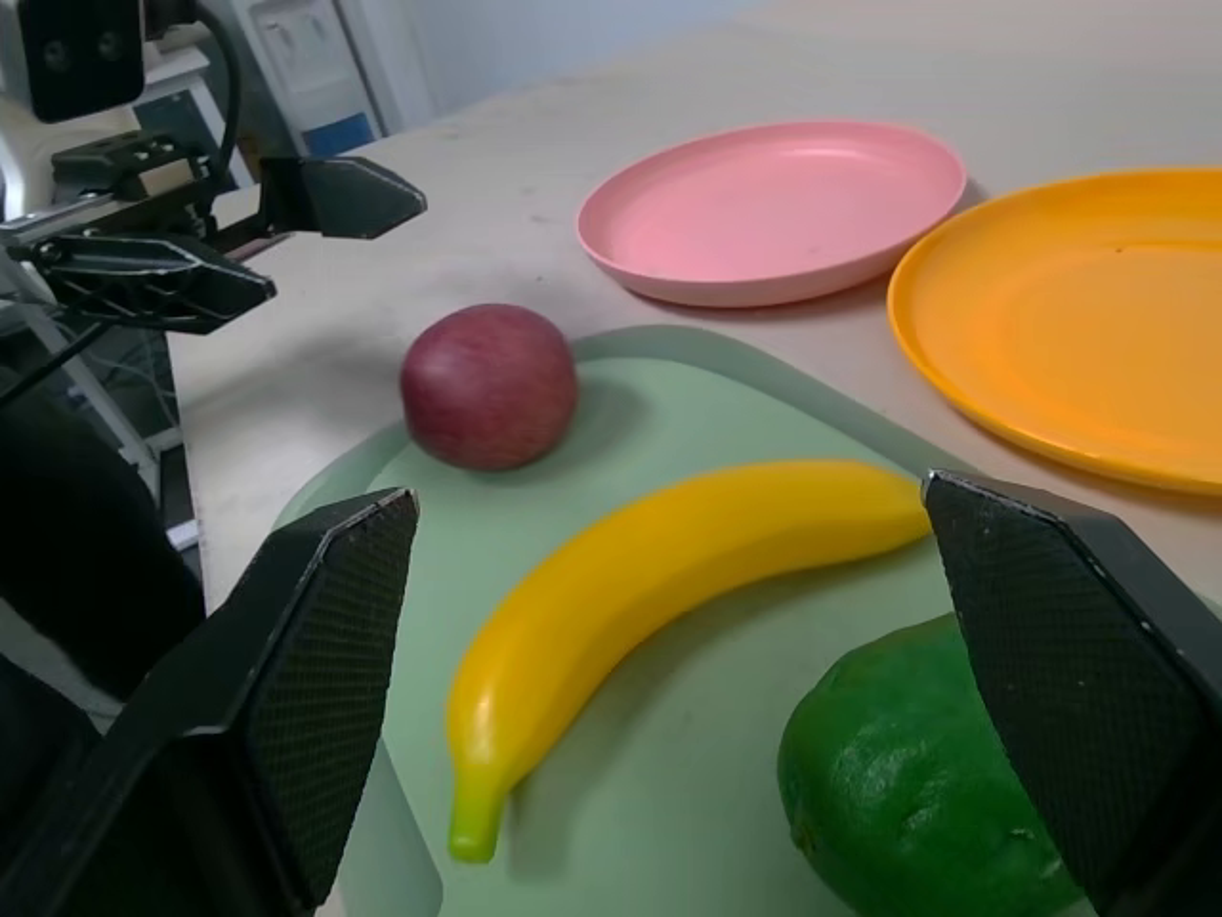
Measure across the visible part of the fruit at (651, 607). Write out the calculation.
Real span ≈ 12.8 cm
Edge pixels: (453, 756), (846, 463)
Span in pixels = sqrt((846 - 453)^2 + (756 - 463)^2) = 490 px
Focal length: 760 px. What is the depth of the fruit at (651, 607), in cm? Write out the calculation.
Distance from the camera = focal length * real span / span in pixels = 760 * 12.8 / 490 = 19.9 cm
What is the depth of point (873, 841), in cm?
12.6
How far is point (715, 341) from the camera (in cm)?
31.4
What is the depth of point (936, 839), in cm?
12.0
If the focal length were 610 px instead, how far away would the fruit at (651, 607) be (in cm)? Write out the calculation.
Distance from the camera = focal length * real span / span in pixels = 610 * 12.8 / 490 = 15.9 cm
